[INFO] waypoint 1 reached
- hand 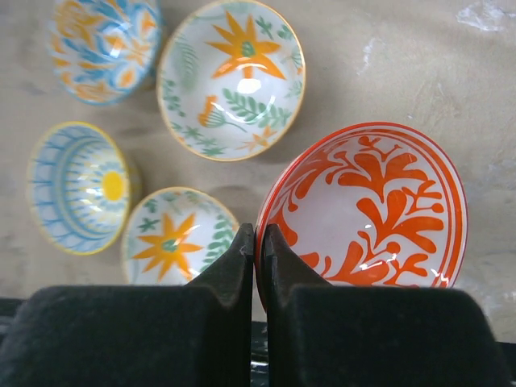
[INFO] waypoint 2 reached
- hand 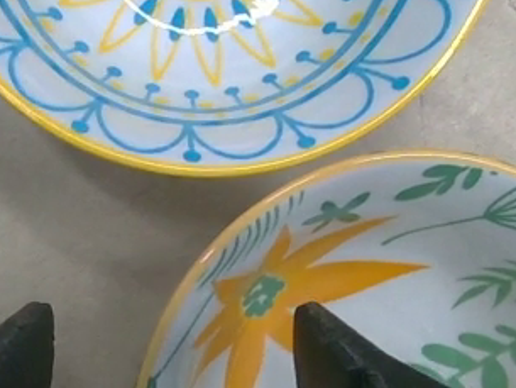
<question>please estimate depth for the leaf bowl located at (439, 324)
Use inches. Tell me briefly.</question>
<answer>The leaf bowl located at (439, 324) sits 7.3 inches from the camera.</answer>
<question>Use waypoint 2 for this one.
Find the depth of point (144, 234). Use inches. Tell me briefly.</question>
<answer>The depth of point (144, 234) is 7.1 inches.</answer>
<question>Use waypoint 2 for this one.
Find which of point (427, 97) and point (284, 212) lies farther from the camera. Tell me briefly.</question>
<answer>When point (427, 97) and point (284, 212) are compared by camera distance, the farther is point (427, 97).</answer>
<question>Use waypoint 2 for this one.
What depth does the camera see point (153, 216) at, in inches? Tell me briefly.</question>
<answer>The camera sees point (153, 216) at a depth of 7.1 inches.</answer>
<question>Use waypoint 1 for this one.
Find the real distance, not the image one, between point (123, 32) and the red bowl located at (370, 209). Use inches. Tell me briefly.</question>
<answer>From point (123, 32) to the red bowl located at (370, 209) it is 11.8 inches.</answer>
